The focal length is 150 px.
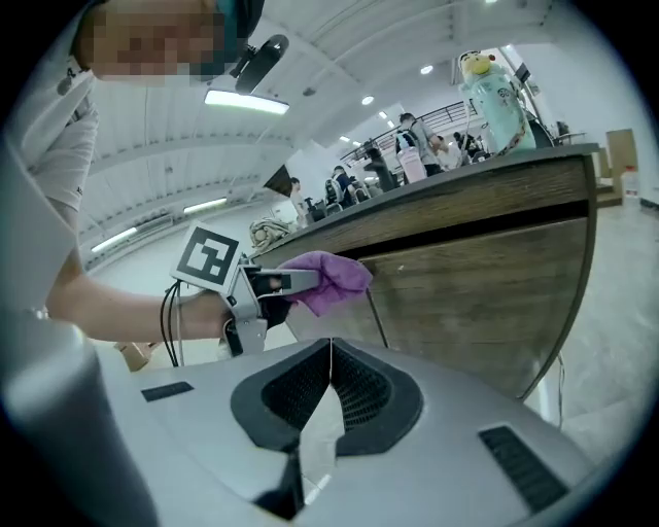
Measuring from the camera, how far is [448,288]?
0.672 feet

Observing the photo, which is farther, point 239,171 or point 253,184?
point 253,184

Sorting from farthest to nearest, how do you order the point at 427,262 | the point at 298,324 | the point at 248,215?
the point at 248,215 > the point at 298,324 > the point at 427,262

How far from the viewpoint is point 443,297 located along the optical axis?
0.707 ft

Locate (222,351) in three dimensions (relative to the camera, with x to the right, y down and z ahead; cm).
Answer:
(-14.6, 11.9, 16.7)

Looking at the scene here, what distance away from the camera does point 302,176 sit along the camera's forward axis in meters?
3.41

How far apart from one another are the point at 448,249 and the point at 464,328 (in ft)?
0.50

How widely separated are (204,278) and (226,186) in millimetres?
4502

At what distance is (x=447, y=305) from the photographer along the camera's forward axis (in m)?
0.21

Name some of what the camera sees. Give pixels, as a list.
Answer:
- pale green bottle (493,88)

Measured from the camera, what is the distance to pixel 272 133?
8.001ft

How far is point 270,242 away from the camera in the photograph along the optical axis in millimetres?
384

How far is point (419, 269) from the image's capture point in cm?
22.1

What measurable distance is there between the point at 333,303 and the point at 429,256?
167 millimetres

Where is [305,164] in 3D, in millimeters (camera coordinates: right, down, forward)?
(-605, -2243, 3200)

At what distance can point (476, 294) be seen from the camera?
182 mm

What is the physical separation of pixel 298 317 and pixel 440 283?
0.42 metres

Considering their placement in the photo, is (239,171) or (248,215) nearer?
(239,171)
